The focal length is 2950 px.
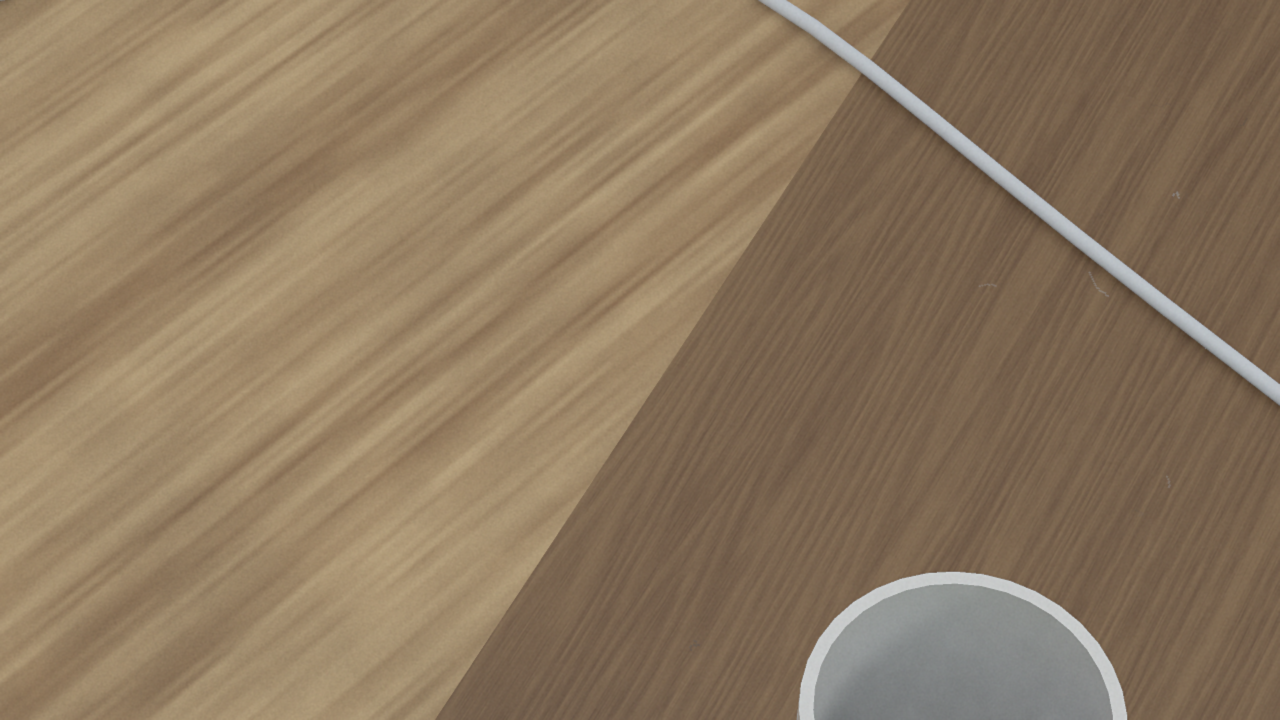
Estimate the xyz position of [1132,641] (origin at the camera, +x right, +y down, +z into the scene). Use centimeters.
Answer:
(12.6, 7.2, 75.7)

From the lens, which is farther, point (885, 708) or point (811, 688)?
point (885, 708)

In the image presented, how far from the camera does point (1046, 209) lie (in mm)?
832

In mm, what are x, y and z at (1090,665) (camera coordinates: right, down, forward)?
(97, 66, 637)

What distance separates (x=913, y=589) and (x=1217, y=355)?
0.643 feet

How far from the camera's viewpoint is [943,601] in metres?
0.651

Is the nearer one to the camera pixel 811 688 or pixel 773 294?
pixel 811 688

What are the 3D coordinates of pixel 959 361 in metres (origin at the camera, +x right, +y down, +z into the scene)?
(0.087, 0.000, 0.806)

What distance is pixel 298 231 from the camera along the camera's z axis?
2.718 feet

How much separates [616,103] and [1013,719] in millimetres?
253

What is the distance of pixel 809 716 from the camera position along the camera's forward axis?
2.052 ft

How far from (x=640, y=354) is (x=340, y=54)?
0.454 feet

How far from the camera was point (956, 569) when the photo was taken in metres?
0.768

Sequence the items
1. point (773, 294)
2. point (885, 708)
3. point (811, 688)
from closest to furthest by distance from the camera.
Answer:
1. point (811, 688)
2. point (885, 708)
3. point (773, 294)

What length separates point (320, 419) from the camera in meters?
0.792

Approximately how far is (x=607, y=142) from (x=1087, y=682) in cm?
26.8

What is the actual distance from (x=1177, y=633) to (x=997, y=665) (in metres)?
0.106

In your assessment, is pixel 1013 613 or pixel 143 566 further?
pixel 143 566

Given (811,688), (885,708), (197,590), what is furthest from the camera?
(197,590)

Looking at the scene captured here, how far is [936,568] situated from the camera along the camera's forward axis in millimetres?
768

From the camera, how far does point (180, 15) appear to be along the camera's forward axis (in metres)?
0.874

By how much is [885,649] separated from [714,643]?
9.8cm

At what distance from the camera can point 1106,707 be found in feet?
2.077
